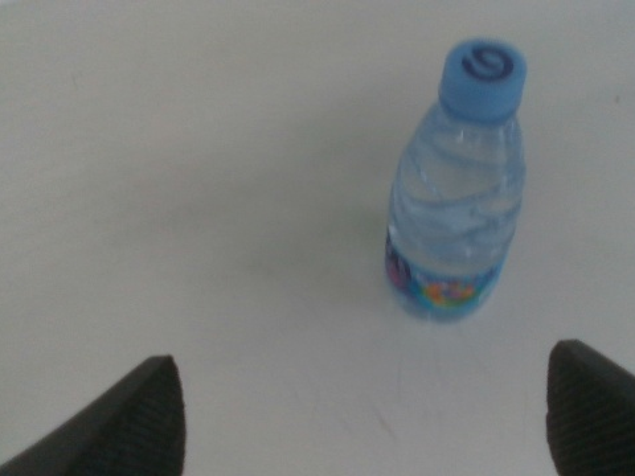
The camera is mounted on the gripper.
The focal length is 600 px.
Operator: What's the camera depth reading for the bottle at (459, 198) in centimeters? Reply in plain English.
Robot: Around 24.4 cm.
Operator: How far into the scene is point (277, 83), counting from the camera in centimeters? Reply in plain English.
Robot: Depth: 47.2 cm.
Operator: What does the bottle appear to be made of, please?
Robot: It appears to be made of clear plastic.
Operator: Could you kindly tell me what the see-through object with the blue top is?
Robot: A plastic water bottle
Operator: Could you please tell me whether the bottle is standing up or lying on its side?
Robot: Standing upright
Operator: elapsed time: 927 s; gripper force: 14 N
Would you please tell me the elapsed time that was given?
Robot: The elapsed time given was 927 s.
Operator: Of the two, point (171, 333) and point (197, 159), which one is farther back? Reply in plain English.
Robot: Point (197, 159) is further.
